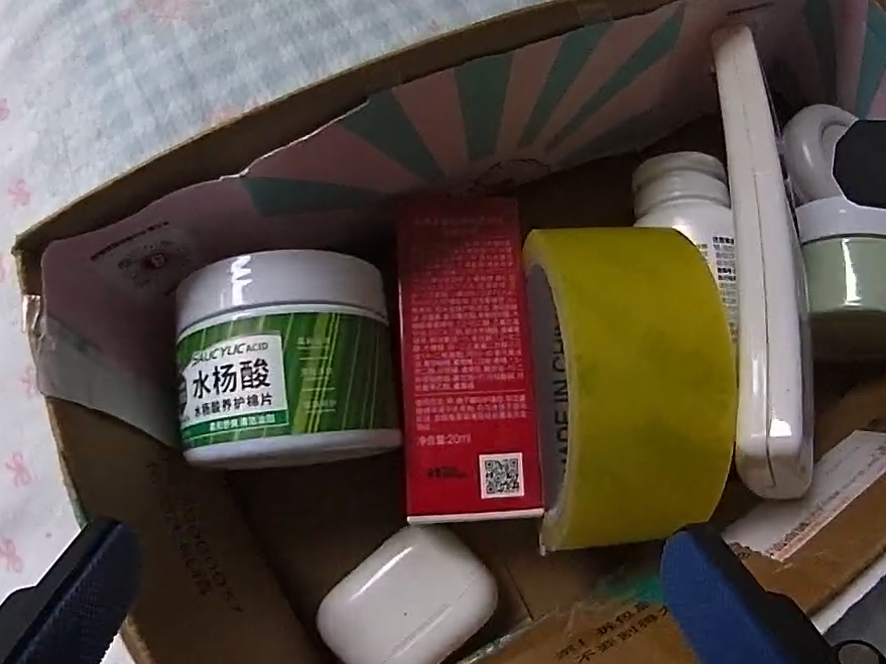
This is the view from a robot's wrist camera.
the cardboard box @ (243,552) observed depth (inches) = 7.5
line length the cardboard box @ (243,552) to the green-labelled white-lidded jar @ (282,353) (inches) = 2.9
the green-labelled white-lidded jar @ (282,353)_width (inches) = 2.5
